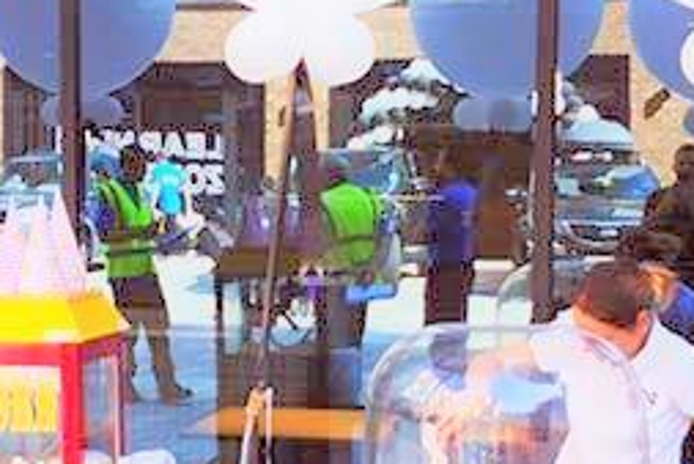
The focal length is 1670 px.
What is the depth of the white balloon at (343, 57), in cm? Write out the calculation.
Endpoints: (337, 17), (337, 89)
Real size ≈ 15.4 cm
Size in pixels = 89 - 17 = 72 px
Distance from the camera = focal length × real size / size in pixels = 1670 × 15.4 / 72 = 357.2 cm
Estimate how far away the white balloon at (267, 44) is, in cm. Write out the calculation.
Endpoints: (223, 57), (301, 57)
Real size ≈ 16.8 cm
Size in pixels = 301 - 223 = 78 px
Distance from the camera = focal length × real size / size in pixels = 1670 × 16.8 / 78 = 359.7 cm
